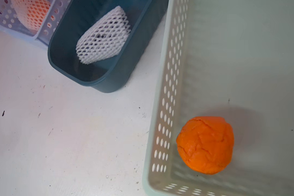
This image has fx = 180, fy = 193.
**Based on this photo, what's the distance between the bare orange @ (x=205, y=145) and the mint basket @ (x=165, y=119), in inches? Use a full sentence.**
The actual distance between the bare orange @ (x=205, y=145) and the mint basket @ (x=165, y=119) is close to 2.3 inches.

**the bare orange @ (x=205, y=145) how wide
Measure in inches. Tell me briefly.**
The true width of the bare orange @ (x=205, y=145) is 2.4 inches.

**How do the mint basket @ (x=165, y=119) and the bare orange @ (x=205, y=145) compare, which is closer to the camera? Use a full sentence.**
In the depth comparison of the mint basket @ (x=165, y=119) and the bare orange @ (x=205, y=145), the closer one is the bare orange.

